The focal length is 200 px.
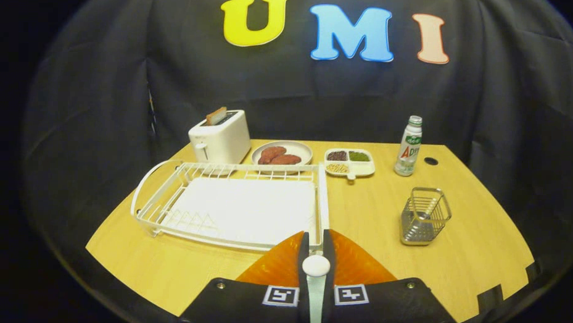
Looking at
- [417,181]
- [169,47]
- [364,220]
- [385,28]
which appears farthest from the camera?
[169,47]

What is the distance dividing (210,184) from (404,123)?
85.5cm

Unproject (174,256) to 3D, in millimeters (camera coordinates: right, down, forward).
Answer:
(-250, 231, 338)

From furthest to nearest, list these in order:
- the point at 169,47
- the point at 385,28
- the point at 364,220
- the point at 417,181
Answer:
the point at 169,47 → the point at 385,28 → the point at 417,181 → the point at 364,220

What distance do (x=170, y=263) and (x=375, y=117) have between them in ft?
3.12

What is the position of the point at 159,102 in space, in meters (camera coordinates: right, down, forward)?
(-0.719, -0.353, 0.909)

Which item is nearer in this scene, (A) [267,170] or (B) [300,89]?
(A) [267,170]

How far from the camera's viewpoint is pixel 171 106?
915 millimetres

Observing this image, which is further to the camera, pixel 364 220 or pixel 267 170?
pixel 267 170

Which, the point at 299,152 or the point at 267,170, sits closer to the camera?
the point at 267,170

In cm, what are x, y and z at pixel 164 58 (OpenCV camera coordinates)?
(-67.7, -58.8, 78.1)

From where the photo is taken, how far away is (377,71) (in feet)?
2.37

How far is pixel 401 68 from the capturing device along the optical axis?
0.69 m

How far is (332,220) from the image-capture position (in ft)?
1.38

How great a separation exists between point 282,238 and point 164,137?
1.01 metres

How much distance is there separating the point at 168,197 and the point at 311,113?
2.234 ft

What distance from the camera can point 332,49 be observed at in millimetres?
707

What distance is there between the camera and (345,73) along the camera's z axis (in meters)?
0.75

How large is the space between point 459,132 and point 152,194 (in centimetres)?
137.7

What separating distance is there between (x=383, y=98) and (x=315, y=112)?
318 mm

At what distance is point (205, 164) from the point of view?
0.56m

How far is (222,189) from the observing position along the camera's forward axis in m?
0.54

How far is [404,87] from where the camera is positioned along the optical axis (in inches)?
28.71
